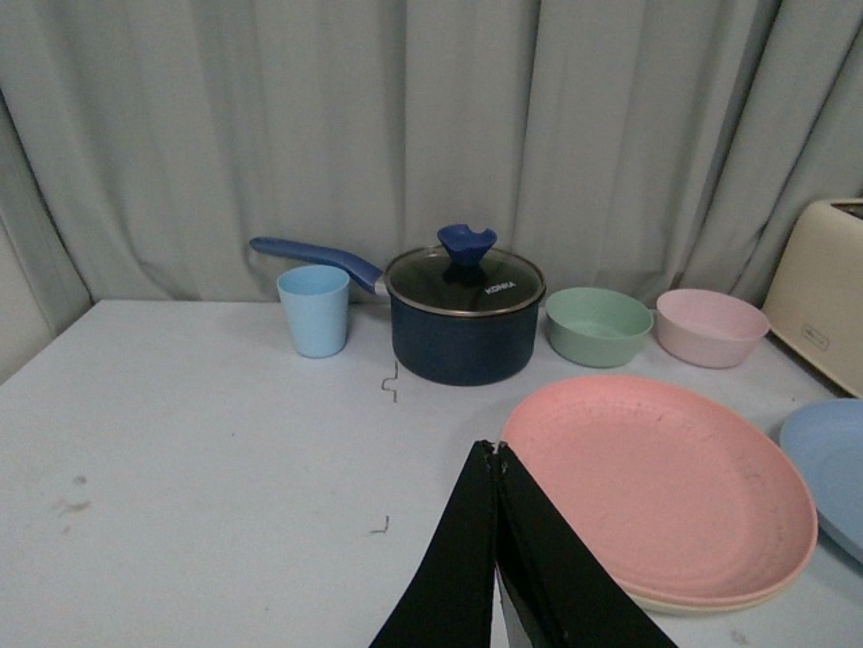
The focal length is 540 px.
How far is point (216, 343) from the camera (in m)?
0.615
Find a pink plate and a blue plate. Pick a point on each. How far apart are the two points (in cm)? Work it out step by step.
Pink plate: at (678, 493), depth ≈ 42.2 cm
Blue plate: at (823, 435), depth ≈ 48.3 cm
Offset in the image plane ≈ 16.4 cm
Depth offset = 48.3 - 42.2 = 6.1 cm
Distance = √(offset in the image plane² + depth offset²) = √(16.4² + 6.1²) = 17.5 cm
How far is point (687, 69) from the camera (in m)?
0.534
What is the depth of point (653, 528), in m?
0.393
